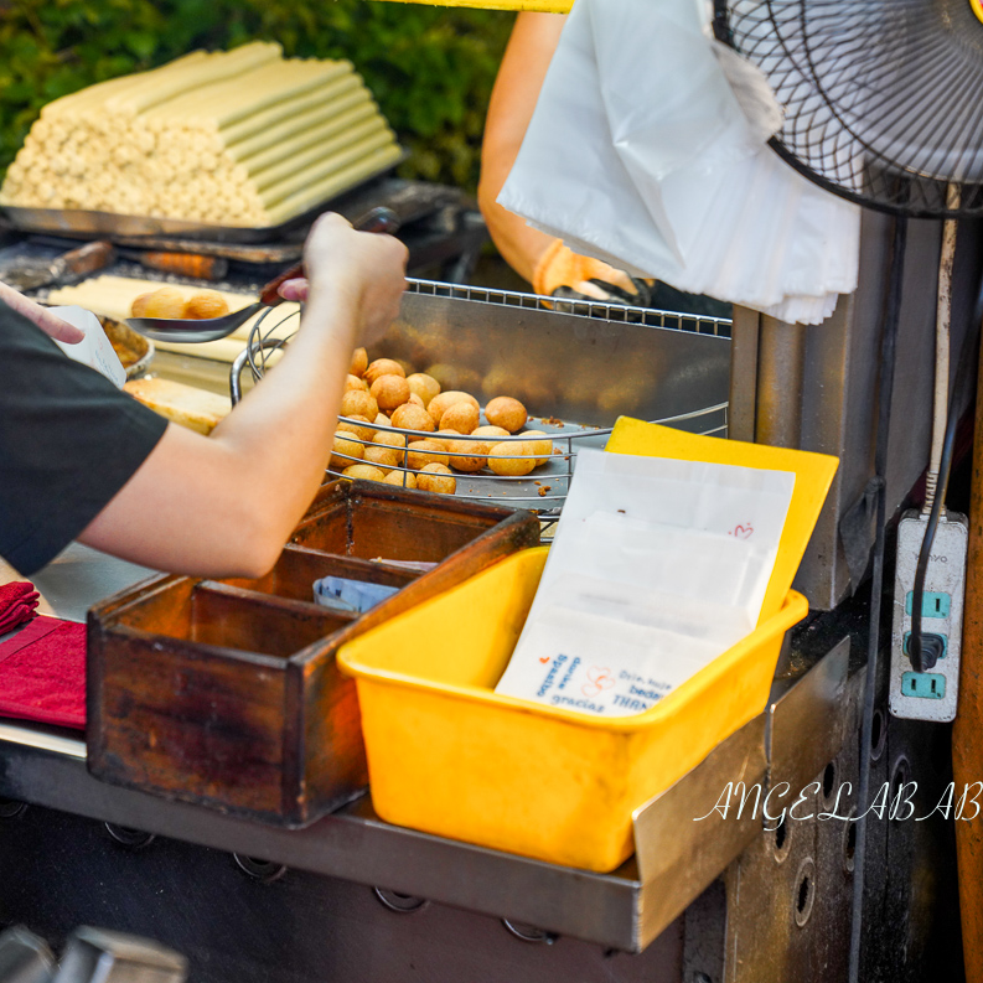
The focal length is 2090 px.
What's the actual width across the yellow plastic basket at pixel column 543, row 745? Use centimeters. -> Approximately 23.9 cm
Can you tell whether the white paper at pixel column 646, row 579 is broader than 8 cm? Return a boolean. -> True
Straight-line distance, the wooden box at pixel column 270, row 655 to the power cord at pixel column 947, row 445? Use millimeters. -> Approximately 658 mm
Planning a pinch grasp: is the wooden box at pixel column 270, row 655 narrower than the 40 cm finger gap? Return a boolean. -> True
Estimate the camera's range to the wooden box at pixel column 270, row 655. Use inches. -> Approximately 66.8 in
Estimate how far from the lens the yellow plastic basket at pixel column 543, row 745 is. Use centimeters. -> Approximately 154.8 cm
